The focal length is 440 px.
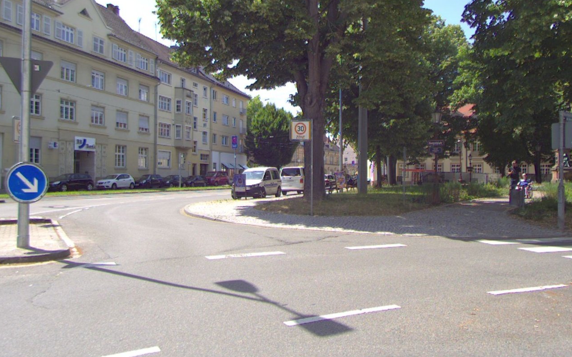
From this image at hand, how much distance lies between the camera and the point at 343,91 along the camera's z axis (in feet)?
84.8

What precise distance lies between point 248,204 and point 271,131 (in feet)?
164

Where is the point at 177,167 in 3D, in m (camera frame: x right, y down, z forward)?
(-13.98, -1.39, 55.63)

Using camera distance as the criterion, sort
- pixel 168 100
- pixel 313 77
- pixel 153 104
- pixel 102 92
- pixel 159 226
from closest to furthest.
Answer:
pixel 159 226 → pixel 313 77 → pixel 102 92 → pixel 153 104 → pixel 168 100

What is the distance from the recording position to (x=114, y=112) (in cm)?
4454

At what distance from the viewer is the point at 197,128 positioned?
6048 centimetres

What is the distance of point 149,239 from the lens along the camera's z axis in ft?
28.3

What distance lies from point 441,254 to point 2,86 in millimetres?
35393

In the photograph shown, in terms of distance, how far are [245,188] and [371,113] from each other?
28.1ft

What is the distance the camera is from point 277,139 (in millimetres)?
66673

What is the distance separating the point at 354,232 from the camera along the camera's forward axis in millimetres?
10733

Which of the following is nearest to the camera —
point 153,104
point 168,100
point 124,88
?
point 124,88

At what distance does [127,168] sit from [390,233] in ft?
113

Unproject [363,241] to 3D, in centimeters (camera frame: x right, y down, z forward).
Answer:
(159, 125, 927)

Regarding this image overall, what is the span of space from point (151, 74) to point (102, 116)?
9107 mm

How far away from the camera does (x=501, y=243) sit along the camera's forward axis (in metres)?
9.91

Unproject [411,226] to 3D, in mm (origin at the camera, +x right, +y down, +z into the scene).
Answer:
(3356, 1226, 12148)

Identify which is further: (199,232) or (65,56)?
(65,56)

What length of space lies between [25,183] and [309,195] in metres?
10.2

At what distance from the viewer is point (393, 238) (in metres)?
9.77

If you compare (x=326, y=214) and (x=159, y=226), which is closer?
(x=159, y=226)

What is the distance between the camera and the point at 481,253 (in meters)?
8.47

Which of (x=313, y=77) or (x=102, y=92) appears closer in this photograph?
(x=313, y=77)
